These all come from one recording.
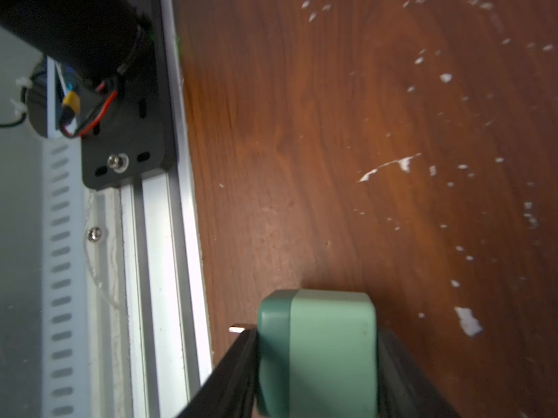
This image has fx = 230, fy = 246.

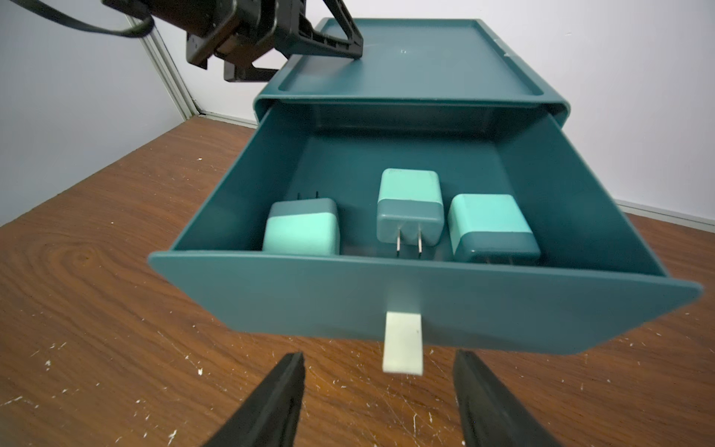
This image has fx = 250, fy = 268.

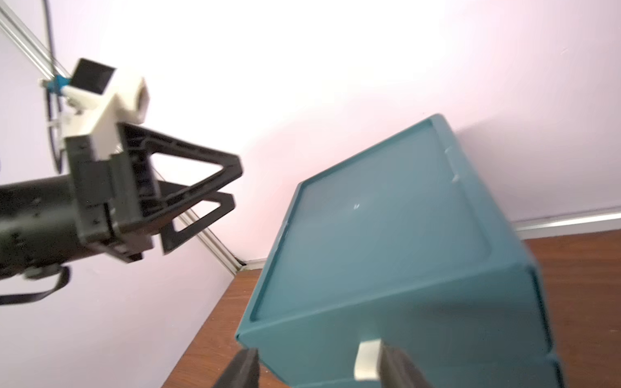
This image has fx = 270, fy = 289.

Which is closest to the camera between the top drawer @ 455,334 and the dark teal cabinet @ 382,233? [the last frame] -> The closer one is the top drawer.
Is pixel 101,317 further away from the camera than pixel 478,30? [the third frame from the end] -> yes
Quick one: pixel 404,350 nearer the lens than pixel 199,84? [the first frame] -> yes
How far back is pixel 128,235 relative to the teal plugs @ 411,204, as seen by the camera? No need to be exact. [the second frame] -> Something like 25 cm.
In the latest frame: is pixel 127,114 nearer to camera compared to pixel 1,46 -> yes
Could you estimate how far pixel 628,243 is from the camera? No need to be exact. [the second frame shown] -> I'd say 10 cm.
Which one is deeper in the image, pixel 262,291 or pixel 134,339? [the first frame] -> Pixel 134,339, I'd say.
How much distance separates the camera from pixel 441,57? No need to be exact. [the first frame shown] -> Close to 13 cm.
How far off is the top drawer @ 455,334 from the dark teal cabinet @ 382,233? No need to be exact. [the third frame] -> 7 cm or so.
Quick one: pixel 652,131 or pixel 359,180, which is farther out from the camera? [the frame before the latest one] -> I'd go with pixel 652,131.
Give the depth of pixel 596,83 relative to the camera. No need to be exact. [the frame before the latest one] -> Maybe 34 cm.
